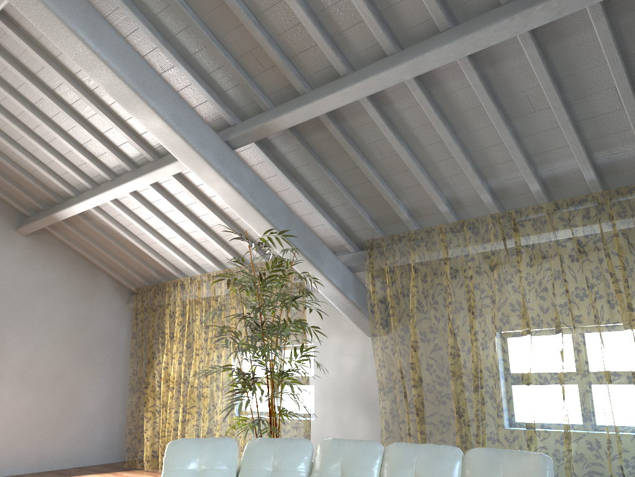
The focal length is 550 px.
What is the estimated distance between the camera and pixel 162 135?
182 inches

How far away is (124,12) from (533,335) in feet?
28.7

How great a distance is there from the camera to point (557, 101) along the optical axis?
391 centimetres

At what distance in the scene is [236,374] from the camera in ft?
16.7

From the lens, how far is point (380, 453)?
3.15m

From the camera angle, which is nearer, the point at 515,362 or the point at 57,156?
the point at 57,156

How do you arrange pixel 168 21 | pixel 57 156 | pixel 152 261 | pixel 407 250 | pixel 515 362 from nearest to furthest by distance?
pixel 168 21 → pixel 57 156 → pixel 152 261 → pixel 515 362 → pixel 407 250

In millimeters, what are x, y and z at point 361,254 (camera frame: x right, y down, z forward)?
(480, 173, 6033)

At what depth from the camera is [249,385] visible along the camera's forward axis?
452cm

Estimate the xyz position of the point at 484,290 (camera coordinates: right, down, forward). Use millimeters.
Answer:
(3364, 1055, 11069)

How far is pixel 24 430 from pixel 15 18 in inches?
210

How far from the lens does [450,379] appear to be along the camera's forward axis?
1098 centimetres

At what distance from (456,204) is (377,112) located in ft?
4.19

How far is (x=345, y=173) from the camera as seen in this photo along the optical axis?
5242mm

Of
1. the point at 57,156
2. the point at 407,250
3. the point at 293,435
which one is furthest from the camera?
the point at 293,435

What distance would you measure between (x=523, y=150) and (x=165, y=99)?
115 inches

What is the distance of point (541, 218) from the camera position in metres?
10.4

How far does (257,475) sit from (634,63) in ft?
11.8

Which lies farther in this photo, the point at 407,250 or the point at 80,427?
the point at 407,250

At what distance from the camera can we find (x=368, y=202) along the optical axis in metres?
5.49

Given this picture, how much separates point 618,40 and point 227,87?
298cm

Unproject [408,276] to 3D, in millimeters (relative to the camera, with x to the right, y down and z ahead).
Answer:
(2054, 842, 12349)

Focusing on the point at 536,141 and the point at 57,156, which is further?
the point at 57,156
